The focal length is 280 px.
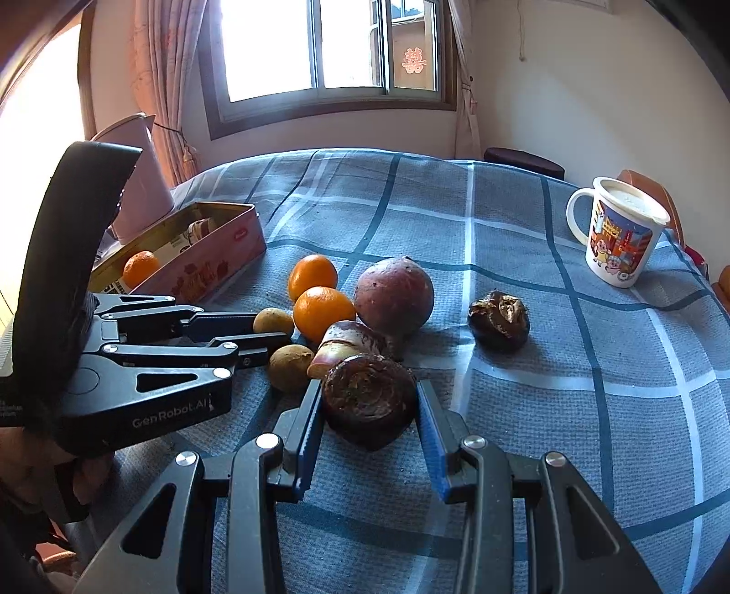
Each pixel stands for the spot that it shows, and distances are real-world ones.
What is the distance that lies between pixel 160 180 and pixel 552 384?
24.40 inches

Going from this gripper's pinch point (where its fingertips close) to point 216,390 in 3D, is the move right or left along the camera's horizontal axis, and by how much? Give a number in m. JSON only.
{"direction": "left", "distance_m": 0.059}

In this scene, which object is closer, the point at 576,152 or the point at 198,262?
the point at 198,262

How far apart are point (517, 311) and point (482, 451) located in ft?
0.380

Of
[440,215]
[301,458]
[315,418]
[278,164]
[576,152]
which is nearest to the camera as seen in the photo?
[301,458]

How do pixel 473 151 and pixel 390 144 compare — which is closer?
pixel 390 144

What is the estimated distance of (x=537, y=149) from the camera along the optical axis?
5.500 feet

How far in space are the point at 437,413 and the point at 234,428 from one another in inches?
4.47

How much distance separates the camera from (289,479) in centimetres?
6.4

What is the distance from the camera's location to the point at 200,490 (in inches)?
2.19

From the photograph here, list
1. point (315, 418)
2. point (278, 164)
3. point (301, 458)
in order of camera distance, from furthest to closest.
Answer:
point (278, 164) → point (315, 418) → point (301, 458)

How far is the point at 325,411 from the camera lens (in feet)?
0.341

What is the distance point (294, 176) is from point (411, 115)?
166.4cm

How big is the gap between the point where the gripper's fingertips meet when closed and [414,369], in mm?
42

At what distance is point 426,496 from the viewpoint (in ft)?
0.345

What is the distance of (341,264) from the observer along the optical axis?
249 millimetres

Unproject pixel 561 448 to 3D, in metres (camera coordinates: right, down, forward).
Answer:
(0.107, 0.074, 0.115)

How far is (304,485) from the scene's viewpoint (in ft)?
0.225

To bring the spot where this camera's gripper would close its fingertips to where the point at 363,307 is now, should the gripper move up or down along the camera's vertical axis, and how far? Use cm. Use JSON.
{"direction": "up", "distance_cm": 4.1}

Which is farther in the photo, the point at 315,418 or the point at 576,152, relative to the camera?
the point at 576,152

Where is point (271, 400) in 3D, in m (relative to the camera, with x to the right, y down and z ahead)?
(-0.056, 0.050, 0.151)

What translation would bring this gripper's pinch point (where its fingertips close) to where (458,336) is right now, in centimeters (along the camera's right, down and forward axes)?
(5.7, -2.2, 4.6)

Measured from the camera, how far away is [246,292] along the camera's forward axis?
0.223 meters

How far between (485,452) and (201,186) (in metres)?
0.567

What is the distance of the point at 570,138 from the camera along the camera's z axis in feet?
4.597

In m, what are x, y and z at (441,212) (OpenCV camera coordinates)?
(0.087, -0.121, 0.309)

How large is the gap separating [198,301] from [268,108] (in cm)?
129.3
